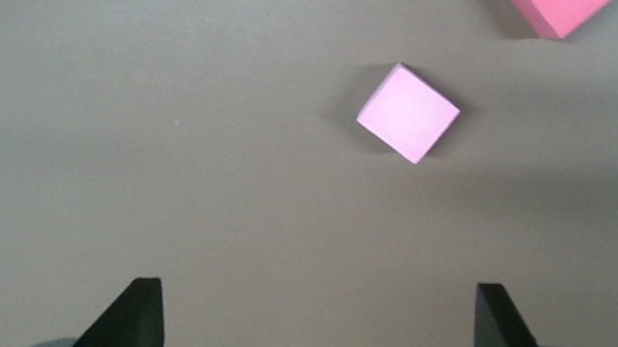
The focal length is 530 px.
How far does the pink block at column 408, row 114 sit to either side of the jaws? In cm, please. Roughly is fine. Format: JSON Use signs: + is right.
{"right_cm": 6}
